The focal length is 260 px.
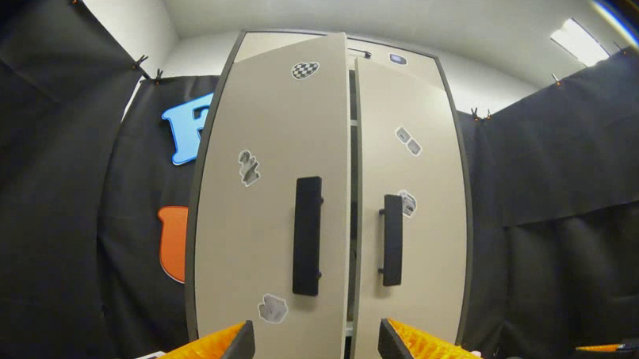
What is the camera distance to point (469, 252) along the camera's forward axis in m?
0.382

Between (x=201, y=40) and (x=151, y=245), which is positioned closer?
(x=151, y=245)

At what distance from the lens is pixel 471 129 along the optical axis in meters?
1.055

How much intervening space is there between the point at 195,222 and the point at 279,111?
0.776 feet

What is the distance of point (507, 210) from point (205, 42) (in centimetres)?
219.7

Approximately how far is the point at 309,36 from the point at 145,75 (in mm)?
818

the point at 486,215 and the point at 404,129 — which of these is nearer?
the point at 404,129

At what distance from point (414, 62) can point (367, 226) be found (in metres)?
0.527

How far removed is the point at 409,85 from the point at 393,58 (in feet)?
0.623

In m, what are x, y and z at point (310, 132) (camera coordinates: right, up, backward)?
(-0.012, 0.073, -0.340)

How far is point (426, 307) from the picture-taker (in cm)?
32.2

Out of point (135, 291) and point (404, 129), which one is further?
point (135, 291)

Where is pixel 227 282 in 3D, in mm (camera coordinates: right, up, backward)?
(-134, -163, -316)

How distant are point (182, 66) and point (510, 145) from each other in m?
1.942

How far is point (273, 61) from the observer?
0.423 m

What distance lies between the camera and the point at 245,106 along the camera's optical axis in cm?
40.5

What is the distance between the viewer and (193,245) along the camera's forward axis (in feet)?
1.166

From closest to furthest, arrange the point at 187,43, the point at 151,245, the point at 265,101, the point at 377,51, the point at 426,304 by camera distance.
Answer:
the point at 426,304
the point at 265,101
the point at 377,51
the point at 151,245
the point at 187,43

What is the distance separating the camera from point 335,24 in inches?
65.92

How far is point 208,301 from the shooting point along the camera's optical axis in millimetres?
318

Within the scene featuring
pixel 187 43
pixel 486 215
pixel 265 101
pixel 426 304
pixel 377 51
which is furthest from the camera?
pixel 187 43

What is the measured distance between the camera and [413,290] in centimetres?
32.2

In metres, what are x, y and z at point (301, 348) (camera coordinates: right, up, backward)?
(-0.024, -0.239, -0.252)
